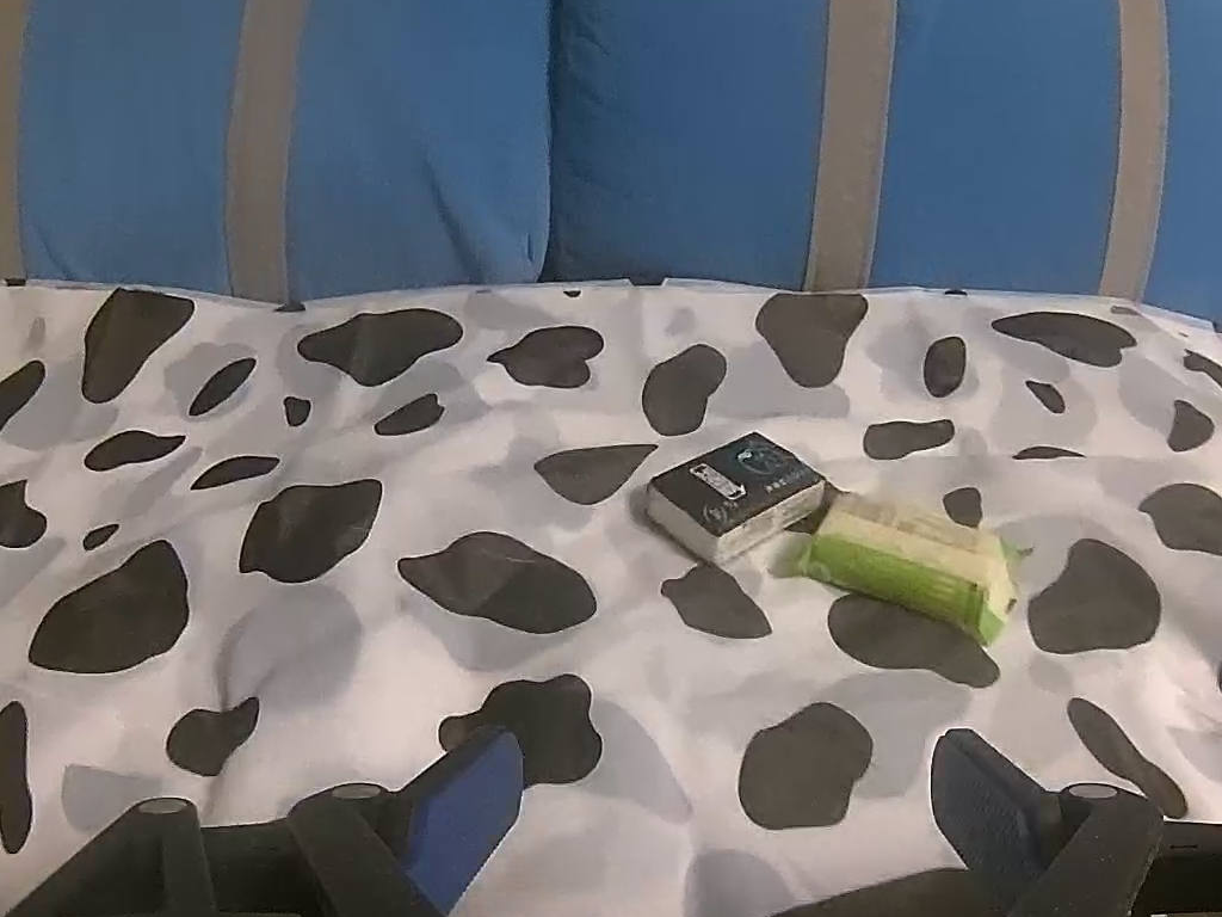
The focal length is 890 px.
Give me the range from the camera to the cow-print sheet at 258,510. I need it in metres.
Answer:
It's about 0.376 m away.
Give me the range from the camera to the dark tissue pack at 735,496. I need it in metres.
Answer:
It's about 0.405 m away.
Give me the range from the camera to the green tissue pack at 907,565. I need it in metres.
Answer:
It's about 0.385 m away.
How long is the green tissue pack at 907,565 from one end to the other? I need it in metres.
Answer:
0.095 m end to end.
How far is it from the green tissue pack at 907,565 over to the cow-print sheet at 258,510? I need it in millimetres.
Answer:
Just about 300 mm.
